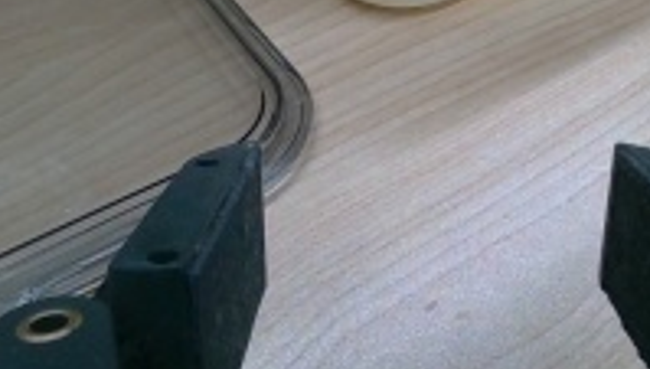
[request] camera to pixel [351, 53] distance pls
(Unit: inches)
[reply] Depth: 7.8 in.
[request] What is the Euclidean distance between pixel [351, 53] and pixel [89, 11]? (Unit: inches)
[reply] Around 3.3 in, point to point.
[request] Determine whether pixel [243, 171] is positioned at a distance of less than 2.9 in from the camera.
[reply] Nope
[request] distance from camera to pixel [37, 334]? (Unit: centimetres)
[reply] The depth is 6.9 cm.
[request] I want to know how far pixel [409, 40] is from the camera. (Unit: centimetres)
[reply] Approximately 20.0 cm.
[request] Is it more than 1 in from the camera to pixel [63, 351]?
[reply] Yep
